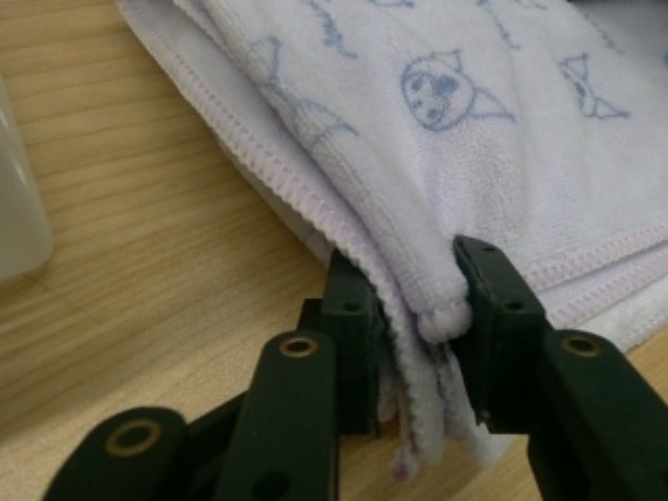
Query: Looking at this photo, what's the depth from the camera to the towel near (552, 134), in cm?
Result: 11.7 cm
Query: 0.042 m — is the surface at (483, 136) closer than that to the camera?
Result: No
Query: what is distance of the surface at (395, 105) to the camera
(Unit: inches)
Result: 4.1 in
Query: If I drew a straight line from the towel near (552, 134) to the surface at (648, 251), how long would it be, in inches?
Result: 1.5 in
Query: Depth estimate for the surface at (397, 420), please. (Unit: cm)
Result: 9.1 cm
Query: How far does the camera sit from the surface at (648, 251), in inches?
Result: 4.4 in
